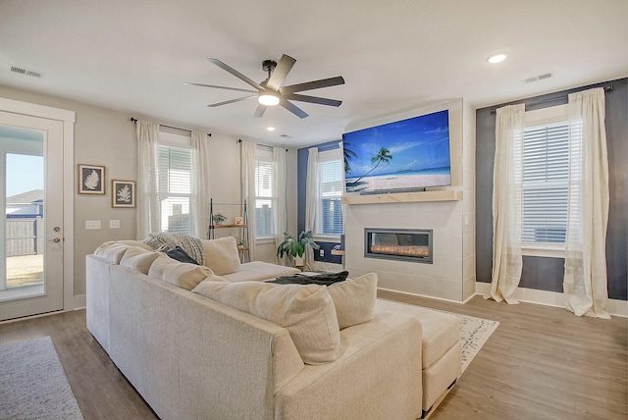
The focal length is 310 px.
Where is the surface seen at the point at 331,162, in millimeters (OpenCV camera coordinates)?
(357, -990, 6375)

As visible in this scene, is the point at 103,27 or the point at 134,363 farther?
the point at 103,27

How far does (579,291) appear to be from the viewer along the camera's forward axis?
363cm

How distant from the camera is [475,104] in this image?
14.0 ft

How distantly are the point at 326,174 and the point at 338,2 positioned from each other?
435 cm

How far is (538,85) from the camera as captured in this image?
364 cm

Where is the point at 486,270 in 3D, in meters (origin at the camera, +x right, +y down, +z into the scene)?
(2.48, 0.87, 4.41)

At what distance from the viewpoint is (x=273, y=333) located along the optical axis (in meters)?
1.07

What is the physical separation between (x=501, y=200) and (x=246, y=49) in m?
3.69

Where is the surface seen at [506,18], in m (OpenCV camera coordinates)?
(1.47, -1.46, 2.33)

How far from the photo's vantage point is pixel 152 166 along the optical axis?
462 cm

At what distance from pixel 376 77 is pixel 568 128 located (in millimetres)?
2496

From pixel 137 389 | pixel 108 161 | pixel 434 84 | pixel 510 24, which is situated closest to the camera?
pixel 137 389

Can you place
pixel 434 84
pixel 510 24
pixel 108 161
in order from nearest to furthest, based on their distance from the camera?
pixel 510 24, pixel 434 84, pixel 108 161

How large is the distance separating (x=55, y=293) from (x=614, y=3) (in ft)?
20.3

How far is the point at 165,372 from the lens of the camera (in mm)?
1666

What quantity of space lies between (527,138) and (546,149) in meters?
0.26

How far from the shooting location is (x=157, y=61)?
2984 mm

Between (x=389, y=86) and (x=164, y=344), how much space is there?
135 inches

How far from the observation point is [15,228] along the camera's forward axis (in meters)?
3.69

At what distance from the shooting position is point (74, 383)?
7.29 ft

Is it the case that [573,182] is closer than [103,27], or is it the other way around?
[103,27]

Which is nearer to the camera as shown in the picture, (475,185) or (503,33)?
(503,33)
